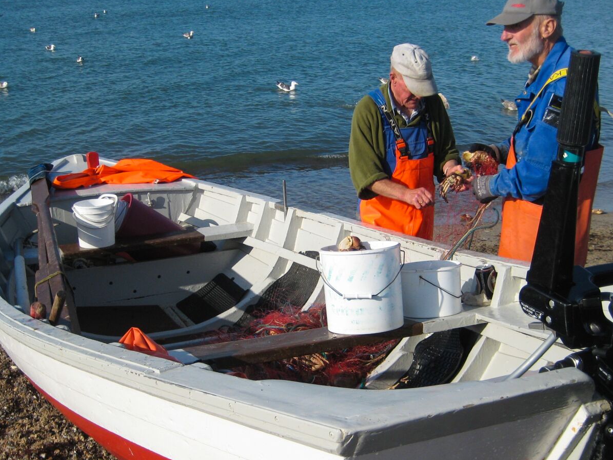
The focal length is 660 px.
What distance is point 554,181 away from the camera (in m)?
2.36

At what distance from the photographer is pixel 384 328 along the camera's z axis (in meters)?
3.20

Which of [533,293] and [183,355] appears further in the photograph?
[183,355]

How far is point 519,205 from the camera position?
152 inches

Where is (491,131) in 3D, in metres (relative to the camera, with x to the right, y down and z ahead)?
(4.54, -2.40, 16.55)

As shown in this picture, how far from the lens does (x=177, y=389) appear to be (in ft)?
8.15

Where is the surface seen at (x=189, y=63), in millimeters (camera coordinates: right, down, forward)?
(-4431, -6267, 24951)

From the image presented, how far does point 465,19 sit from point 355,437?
154ft

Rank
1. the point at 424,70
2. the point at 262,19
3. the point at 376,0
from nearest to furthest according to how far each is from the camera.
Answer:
the point at 424,70 < the point at 262,19 < the point at 376,0

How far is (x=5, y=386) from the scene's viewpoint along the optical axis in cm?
501

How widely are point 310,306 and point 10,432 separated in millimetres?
2263

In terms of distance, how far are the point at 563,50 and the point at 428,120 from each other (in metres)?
1.03

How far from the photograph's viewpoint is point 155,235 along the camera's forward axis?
524 cm

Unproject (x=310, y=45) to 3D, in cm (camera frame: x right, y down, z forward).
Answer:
(14, -851, 3087)

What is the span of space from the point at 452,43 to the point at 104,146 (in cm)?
2221

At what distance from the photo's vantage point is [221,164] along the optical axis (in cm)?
1427

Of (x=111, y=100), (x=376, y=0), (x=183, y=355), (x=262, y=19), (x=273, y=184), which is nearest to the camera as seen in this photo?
(x=183, y=355)

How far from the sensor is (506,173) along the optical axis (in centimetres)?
382

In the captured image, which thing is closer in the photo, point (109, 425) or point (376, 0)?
point (109, 425)

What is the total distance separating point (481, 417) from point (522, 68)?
2508 centimetres

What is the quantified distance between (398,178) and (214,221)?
243 centimetres

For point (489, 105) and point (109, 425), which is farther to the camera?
point (489, 105)

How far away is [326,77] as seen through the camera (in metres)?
23.5
